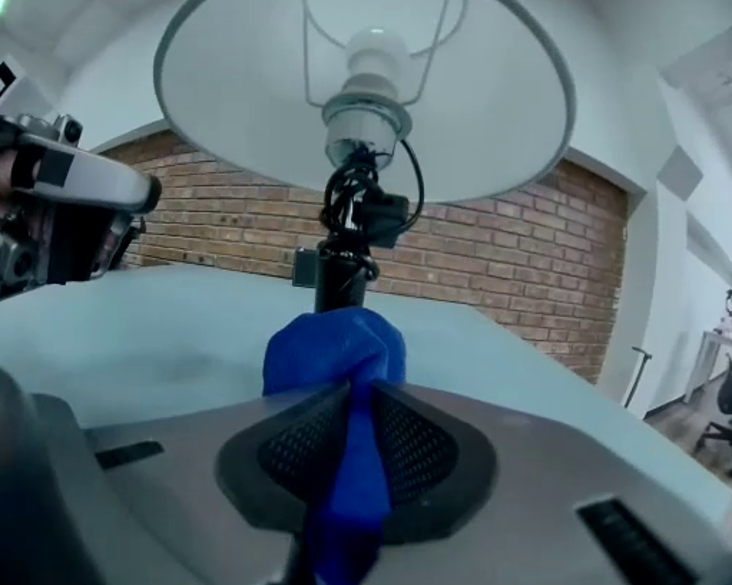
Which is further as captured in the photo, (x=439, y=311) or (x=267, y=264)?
(x=267, y=264)

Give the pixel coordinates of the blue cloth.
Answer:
(330, 347)

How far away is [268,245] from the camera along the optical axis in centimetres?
81.9

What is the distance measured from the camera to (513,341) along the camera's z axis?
0.447 m

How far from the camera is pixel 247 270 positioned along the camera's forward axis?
0.843 m

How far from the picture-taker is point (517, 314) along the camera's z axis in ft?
2.668

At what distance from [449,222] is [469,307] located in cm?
32.4

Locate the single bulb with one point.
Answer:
(373, 63)

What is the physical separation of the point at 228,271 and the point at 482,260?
1.036 meters

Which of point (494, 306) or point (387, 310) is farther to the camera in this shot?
point (494, 306)

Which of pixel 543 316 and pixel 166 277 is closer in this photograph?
pixel 166 277

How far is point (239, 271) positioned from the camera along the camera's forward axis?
84.7 centimetres

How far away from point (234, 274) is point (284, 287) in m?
0.263

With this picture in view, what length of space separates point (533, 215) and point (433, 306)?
585mm

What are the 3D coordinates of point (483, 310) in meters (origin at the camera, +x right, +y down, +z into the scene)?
(0.475, 0.077, 0.818)

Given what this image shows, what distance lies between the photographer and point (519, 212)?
73.8 cm

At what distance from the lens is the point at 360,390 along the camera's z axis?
0.116 m

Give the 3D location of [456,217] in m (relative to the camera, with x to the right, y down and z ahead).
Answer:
(0.345, -0.282, 0.759)

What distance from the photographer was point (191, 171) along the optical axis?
0.774 metres
